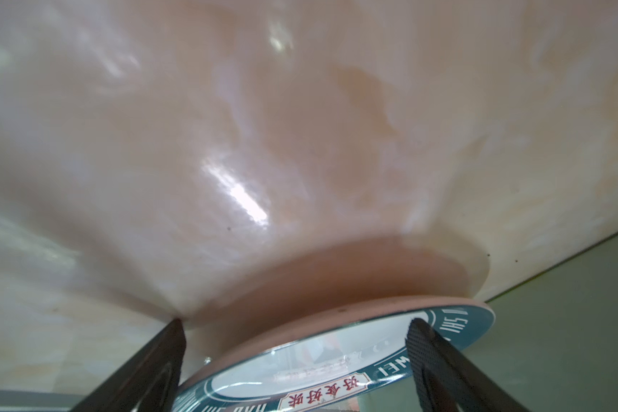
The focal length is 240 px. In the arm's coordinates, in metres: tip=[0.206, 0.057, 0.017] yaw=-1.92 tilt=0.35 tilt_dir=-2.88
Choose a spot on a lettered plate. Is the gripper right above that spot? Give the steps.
Lettered plate: at (265, 379)
Where the gripper would land: (290, 304)
Offset right in the picture ≈ -0.017 m
Offset up in the picture ≈ -0.073 m
Picture right, in the arm's axes = (cos(yaw), sin(yaw)) = (cos(-1.92), sin(-1.92)) = (-0.342, -0.940)
Picture up, in the arm's axes = (-sin(yaw), cos(yaw)) = (0.940, -0.342)
Move = offset right × picture right + offset up × picture up = -0.017 × (-0.342, -0.940) + (-0.073) × (0.940, -0.342) = (-0.063, 0.041) m
Target = tip + move = (0.206, 0.057) + (-0.063, 0.041) = (0.143, 0.098) m
Length of the move = √((-0.063)² + 0.041²) = 0.075 m
Lined up (within 0.02 m)? 0.075 ≥ 0.02, so no
